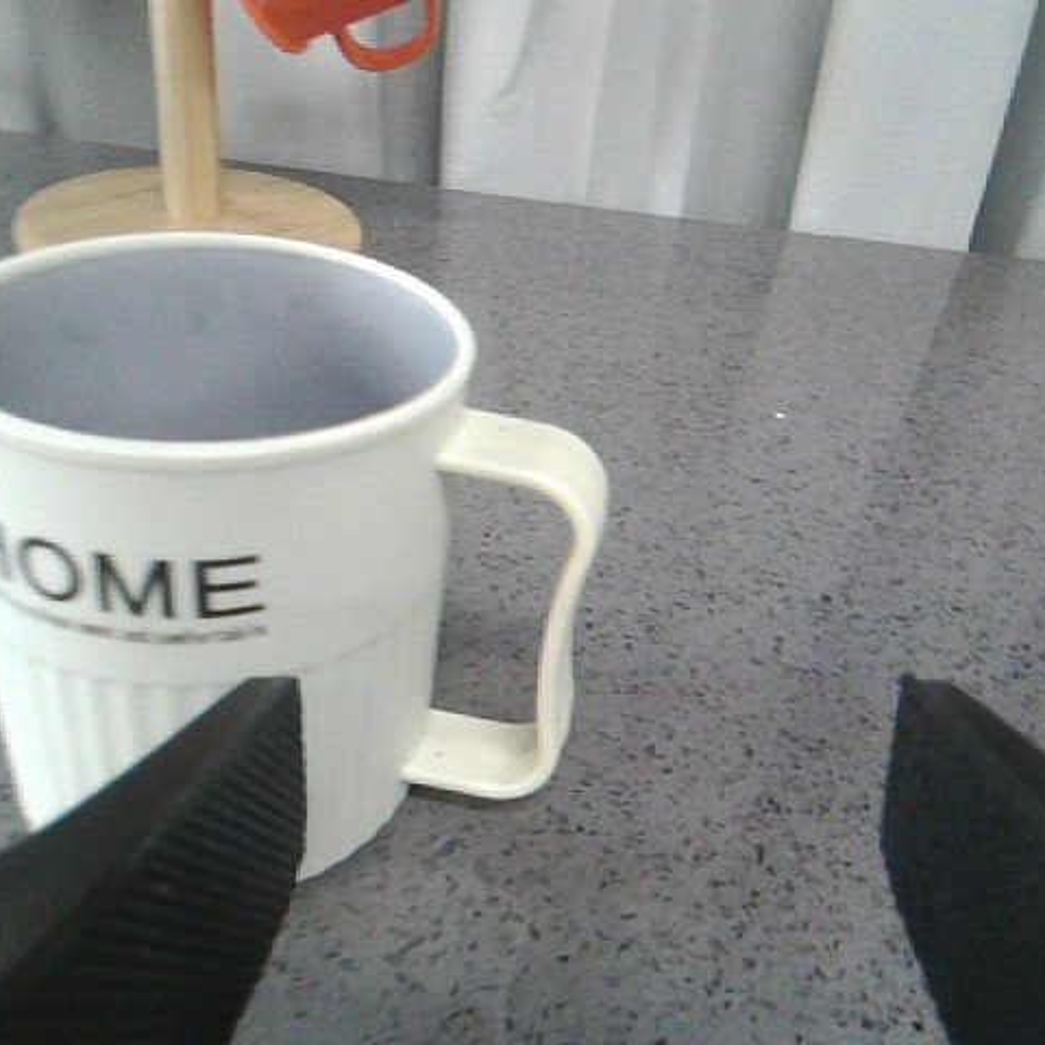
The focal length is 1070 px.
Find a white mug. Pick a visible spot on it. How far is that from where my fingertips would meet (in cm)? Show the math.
Where the fingertips would meet: pixel (623, 791), depth ≈ 11.7 cm
White mug: pixel (96, 456), depth ≈ 13.9 cm
Forward = object depth - fingertip depth = 13.9 - 11.7 = 2.2 cm
Right of the fingertips ≈ -6.7 cm
Down from the fingertips ≈ -3.7 cm
Straight-line distance = √(forward² + right² + down²) = √(2.2² + (-6.7)² + (-3.7)²) = 8.0 cm
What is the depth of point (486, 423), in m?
0.179
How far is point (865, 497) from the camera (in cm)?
34.5
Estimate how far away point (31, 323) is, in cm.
18.7
